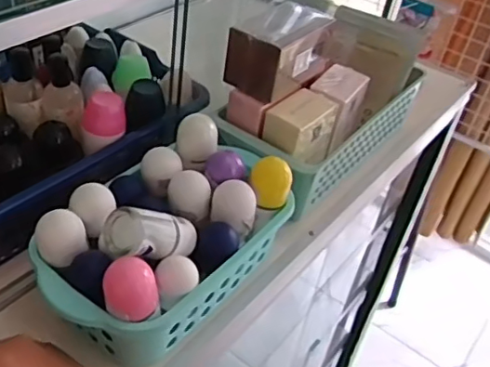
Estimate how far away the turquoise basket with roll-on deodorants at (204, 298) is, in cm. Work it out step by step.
Edges: (29, 253), (295, 206)
Real size: about 23.2 cm
Size in the image = sqrt((295 - 29)^2 + (253 - 206)^2) = 270 px
Focal length: about 570 px
Depth = focal length * real size / size in the image = 570 * 23.2 / 270 = 49.0 cm
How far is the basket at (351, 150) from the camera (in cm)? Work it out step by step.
Edges: (293, 186), (422, 69)
Real size: about 19.7 cm
Size in the image = sqrt((422 - 293)^2 + (186 - 69)^2) = 174 px
Depth = focal length * real size / size in the image = 570 * 19.7 / 174 = 64.5 cm
